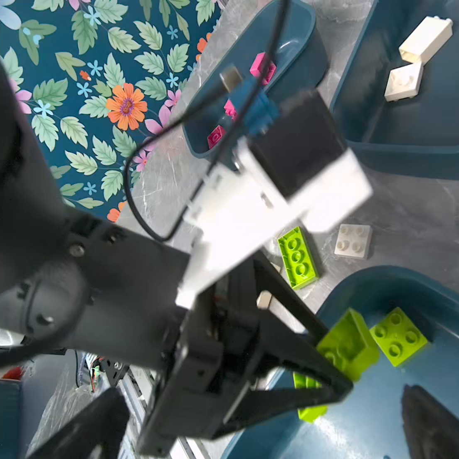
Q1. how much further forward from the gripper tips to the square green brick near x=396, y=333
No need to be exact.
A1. 4 inches.

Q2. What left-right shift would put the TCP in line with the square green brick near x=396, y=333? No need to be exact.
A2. Right: 4 inches.

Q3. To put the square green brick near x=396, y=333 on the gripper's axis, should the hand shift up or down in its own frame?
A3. Down.

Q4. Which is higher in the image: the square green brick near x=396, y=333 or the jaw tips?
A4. The square green brick near x=396, y=333.

